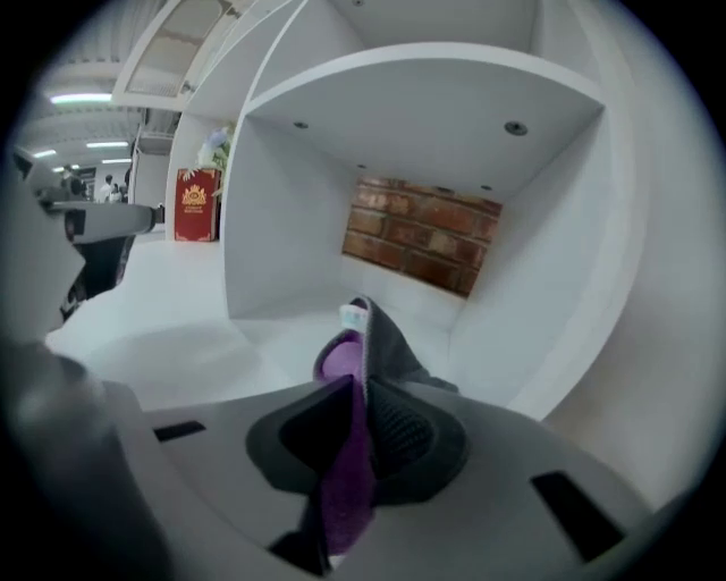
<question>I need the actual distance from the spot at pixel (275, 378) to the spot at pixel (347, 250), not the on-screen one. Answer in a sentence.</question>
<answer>The straight-line distance between the spot at pixel (275, 378) and the spot at pixel (347, 250) is 35.5 cm.</answer>
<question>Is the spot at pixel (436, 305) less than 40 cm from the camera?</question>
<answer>yes</answer>
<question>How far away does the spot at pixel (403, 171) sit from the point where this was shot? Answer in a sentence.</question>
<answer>The distance from the camera to the spot at pixel (403, 171) is 21.6 cm.</answer>
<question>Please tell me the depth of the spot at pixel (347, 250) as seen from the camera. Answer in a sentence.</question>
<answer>The spot at pixel (347, 250) lies at roughly 43.8 cm from the camera.</answer>
